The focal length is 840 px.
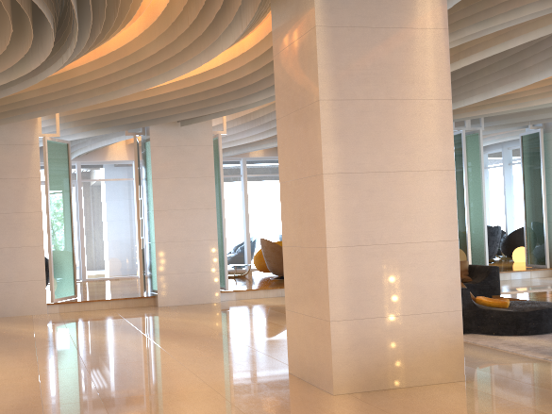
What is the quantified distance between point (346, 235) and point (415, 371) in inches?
52.9

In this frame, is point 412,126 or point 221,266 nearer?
point 412,126

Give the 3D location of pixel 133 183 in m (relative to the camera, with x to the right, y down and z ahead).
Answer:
(-4.06, -0.67, 23.80)

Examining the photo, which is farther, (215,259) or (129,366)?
(215,259)

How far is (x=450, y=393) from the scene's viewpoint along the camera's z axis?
6887mm

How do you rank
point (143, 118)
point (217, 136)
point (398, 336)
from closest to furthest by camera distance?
1. point (398, 336)
2. point (143, 118)
3. point (217, 136)

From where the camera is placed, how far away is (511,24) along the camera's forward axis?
360 inches

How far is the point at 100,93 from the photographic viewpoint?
1274 centimetres

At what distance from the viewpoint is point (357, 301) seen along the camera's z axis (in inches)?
280

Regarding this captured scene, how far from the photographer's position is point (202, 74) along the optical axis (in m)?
13.5

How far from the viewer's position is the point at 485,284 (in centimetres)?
1437

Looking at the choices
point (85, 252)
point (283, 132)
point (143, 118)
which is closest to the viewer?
point (283, 132)

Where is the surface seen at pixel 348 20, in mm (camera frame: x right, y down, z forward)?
(620, -1595, 7197)

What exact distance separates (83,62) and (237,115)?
6264mm

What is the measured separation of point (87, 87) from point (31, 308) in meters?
5.14

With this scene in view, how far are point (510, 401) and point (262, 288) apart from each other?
10915 millimetres

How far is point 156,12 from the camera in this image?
973 centimetres

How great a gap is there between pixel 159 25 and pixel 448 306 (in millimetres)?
5050

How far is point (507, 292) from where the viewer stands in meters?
15.6

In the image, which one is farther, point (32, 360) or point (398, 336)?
point (32, 360)

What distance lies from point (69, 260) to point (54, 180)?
1.65 m

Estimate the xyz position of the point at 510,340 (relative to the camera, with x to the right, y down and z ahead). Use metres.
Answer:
(2.68, 1.53, 9.55)

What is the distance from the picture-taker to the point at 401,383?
7218 millimetres
